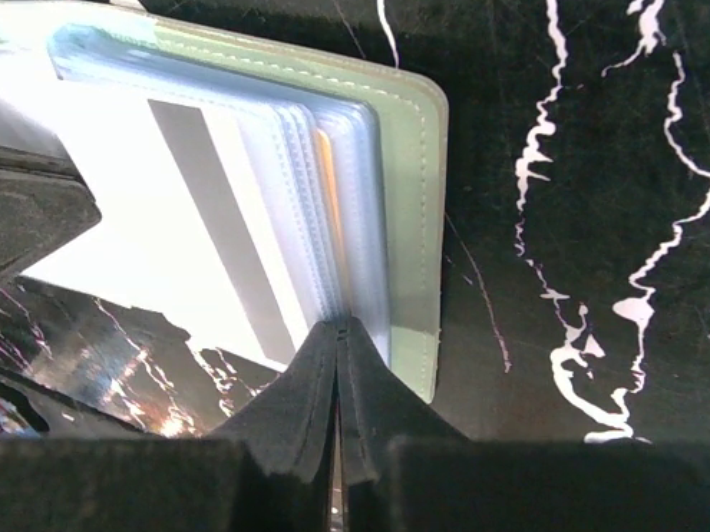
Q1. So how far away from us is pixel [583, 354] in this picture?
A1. 0.14 m

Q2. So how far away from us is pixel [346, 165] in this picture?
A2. 0.11 m

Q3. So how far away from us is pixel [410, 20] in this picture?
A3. 0.10 m

